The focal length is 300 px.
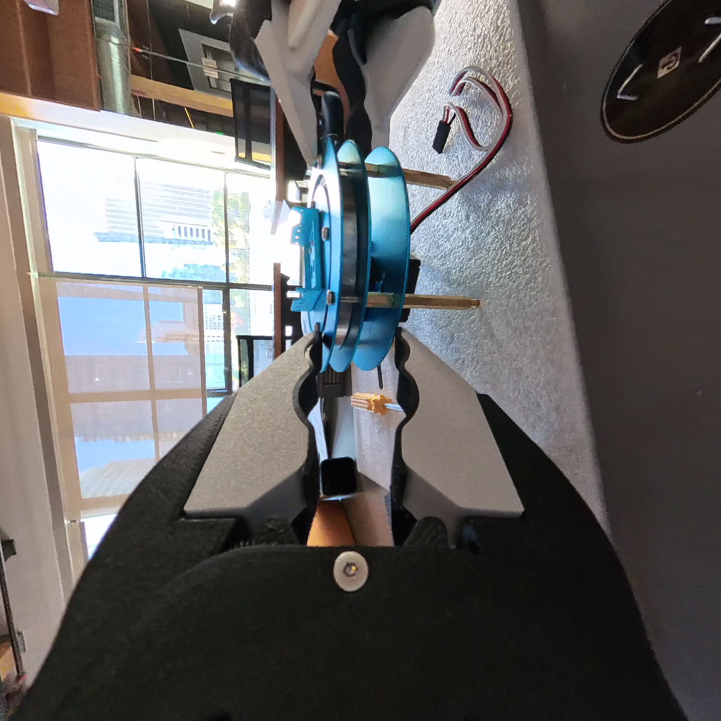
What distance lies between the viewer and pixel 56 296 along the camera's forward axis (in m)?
2.876

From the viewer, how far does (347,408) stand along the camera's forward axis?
15.91 inches

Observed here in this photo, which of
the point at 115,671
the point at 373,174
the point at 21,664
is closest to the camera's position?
the point at 115,671

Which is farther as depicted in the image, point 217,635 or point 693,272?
point 693,272

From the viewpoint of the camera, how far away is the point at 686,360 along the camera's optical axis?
7.8 cm

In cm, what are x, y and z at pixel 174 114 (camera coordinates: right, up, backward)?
(-193.1, 255.6, -314.5)

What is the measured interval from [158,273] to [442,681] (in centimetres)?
387.5

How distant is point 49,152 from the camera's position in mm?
2692

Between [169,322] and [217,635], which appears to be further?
[169,322]

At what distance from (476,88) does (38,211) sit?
13.070 feet

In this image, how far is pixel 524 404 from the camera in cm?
12.5

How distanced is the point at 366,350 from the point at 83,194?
13.245 feet

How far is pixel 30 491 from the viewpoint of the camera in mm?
2853

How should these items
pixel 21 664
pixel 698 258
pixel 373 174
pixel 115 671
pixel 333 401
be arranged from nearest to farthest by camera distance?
1. pixel 115 671
2. pixel 698 258
3. pixel 373 174
4. pixel 333 401
5. pixel 21 664

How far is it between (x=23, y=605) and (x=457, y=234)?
16.574 feet

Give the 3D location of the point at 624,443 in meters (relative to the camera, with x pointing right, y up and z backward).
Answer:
(0.080, -0.025, -0.092)

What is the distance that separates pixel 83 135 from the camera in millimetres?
2628

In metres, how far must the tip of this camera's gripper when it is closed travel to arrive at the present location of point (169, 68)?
4.683

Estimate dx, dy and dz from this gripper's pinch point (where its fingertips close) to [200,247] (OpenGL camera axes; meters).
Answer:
(-1.709, 1.194, -3.076)

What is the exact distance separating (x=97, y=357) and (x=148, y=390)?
22.36 inches

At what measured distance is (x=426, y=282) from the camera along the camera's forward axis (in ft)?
0.654

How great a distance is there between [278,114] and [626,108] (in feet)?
4.983

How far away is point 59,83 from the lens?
2416 mm

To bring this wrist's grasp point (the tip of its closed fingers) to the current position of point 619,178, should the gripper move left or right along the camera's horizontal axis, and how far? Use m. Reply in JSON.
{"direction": "right", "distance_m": 0.080}

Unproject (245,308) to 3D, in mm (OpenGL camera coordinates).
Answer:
(-1323, 600, -3466)

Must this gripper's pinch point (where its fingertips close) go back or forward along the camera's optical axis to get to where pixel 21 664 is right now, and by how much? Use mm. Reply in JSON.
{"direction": "forward", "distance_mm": 2648}
